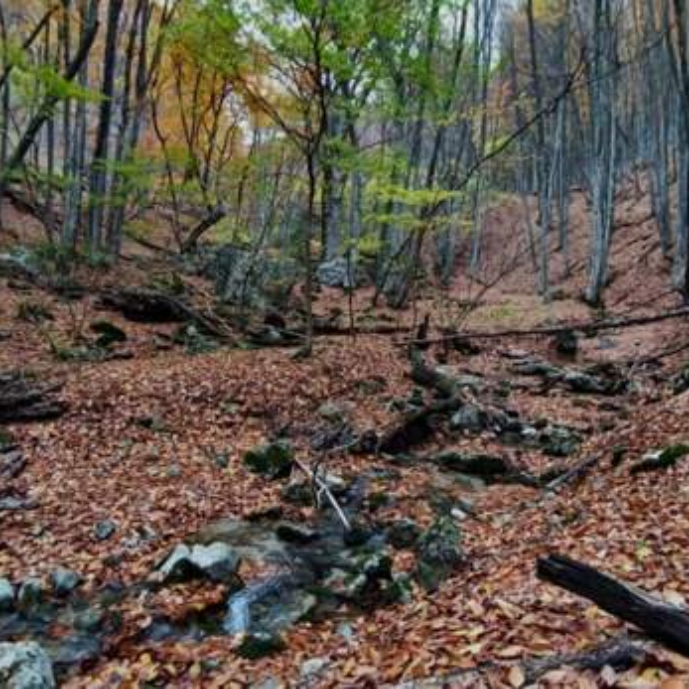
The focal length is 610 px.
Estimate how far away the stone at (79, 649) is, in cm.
382.2
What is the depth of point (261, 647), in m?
3.706
